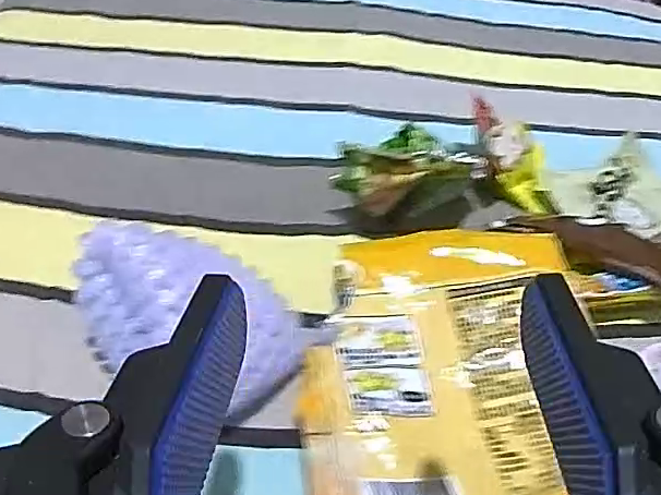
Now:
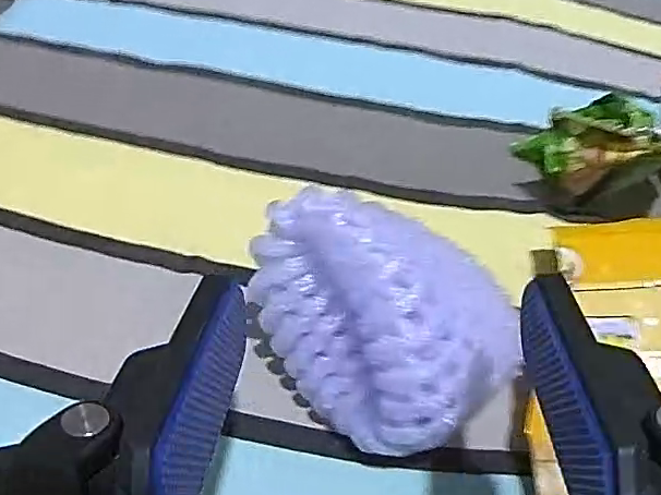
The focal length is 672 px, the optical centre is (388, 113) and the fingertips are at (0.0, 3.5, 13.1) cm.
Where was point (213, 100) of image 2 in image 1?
[79, 161]
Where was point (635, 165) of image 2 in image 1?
[432, 184]
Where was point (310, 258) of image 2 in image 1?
[111, 276]
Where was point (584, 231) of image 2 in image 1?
[372, 246]
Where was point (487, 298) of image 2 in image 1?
[268, 307]
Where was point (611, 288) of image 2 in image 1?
[388, 293]
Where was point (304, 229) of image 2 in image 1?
[102, 252]
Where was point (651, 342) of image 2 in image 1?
[426, 339]
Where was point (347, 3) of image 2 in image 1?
[204, 65]
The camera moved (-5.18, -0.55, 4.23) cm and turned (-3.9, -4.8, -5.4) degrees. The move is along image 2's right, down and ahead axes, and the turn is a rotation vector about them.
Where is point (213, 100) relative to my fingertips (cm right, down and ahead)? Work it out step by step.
Same point in image 1: (79, 161)
Lens distortion: too large to triangulate
Depth ~ 26.6 cm
Right of the camera ~ -7.1 cm
Down from the camera ~ -0.5 cm
From the fingertips = (right, down, depth) - fingertips = (-7.1, -0.5, 26.6) - (0.0, 3.5, 13.1) = (-7.1, -4.0, 13.5) cm
Between the fingers? no
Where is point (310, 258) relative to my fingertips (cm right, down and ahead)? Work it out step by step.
Same point in image 1: (111, 276)
Lens distortion: too large to triangulate
Depth ~ 14.6 cm
Right of the camera = (x - centre x) * depth / focal length = (310 - 388) * 14.6 / 672 = -1.7 cm
Down from the camera = (y - centre y) * depth / focal length = (258 - 113) * 14.6 / 672 = 3.2 cm
From the fingertips = (right, down, depth) - fingertips = (-1.7, 3.2, 14.6) - (0.0, 3.5, 13.1) = (-1.7, -0.3, 1.5) cm
Between the fingers? no
